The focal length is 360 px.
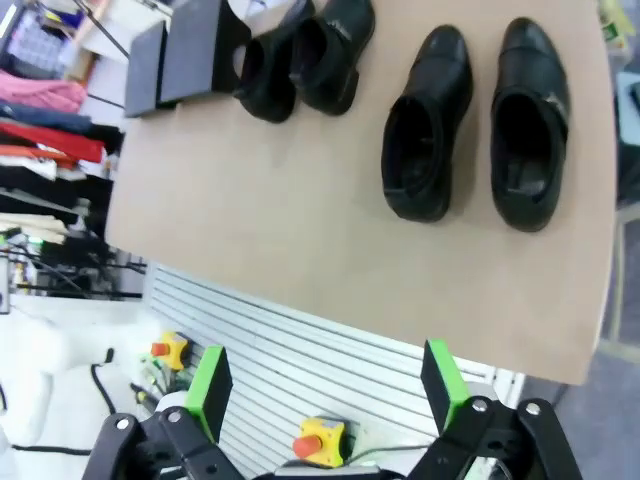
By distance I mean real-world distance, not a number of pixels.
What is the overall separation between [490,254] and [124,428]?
39.3 cm

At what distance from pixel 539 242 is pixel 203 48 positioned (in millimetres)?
692

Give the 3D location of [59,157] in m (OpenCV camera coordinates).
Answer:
(-1.504, -0.520, 1.657)

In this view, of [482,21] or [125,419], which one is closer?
[125,419]

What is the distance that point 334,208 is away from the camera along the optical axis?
516 millimetres

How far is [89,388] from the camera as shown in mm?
1064

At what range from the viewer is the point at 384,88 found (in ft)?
1.60

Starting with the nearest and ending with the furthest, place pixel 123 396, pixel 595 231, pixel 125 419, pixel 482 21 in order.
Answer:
1. pixel 125 419
2. pixel 595 231
3. pixel 482 21
4. pixel 123 396

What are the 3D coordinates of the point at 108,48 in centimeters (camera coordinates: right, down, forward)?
(-209.8, -197.1, 275.7)

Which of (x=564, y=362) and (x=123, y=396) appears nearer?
(x=564, y=362)

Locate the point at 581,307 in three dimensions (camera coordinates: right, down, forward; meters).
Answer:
(0.281, 0.064, 0.315)

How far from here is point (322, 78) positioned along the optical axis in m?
0.45

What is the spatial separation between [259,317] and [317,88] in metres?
0.49

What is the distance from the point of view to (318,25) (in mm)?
453

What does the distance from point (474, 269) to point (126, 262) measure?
2.98m

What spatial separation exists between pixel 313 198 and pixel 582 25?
0.47m

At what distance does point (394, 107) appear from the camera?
0.38 meters

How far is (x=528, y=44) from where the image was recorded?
326 millimetres

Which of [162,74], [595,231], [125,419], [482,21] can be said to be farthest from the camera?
[162,74]

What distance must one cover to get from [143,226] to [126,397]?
70.9 cm

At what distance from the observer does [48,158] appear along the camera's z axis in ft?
5.25

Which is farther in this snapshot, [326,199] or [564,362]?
[326,199]

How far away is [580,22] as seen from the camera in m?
0.32
